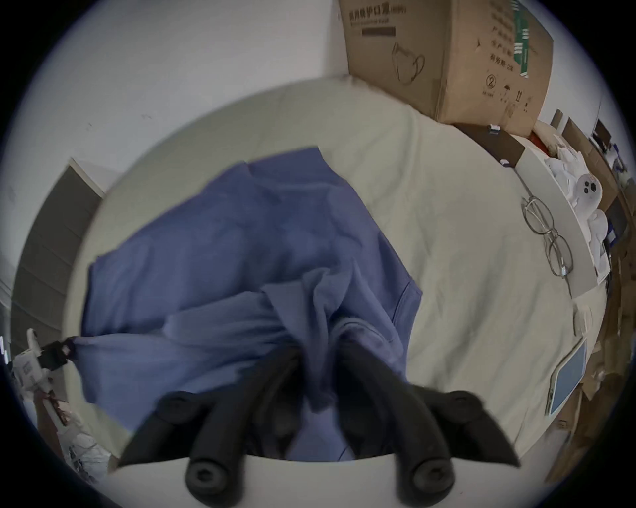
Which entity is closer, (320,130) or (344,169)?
(344,169)

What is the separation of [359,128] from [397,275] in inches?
11.02

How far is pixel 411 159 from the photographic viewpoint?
0.763ft

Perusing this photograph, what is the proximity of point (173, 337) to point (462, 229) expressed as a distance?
0.332 m

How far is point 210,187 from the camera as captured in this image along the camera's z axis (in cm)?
23.6

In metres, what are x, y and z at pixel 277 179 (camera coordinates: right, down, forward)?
(-0.051, -0.094, 0.221)

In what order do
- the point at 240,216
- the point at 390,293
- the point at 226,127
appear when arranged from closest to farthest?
the point at 390,293 → the point at 240,216 → the point at 226,127

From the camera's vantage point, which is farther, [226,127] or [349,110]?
[226,127]

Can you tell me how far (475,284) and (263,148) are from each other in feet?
1.208

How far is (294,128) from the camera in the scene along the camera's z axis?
314mm

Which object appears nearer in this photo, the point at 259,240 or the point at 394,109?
the point at 259,240

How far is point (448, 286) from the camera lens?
0.150 metres

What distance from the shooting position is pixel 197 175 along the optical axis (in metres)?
0.295

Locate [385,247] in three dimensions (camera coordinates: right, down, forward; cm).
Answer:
(6.3, -0.6, 16.9)

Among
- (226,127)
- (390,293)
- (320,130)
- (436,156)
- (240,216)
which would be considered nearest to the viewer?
(390,293)

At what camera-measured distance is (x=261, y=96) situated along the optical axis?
1.675 ft

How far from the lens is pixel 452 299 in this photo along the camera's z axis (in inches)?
5.65

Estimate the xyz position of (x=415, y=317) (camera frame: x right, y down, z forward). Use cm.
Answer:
(8.5, 5.5, 14.3)

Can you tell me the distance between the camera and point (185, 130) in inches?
20.35

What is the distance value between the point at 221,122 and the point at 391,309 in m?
0.640

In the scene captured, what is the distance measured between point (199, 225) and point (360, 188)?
0.208 metres

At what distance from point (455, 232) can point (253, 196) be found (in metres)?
0.241

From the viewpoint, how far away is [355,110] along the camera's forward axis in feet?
1.090
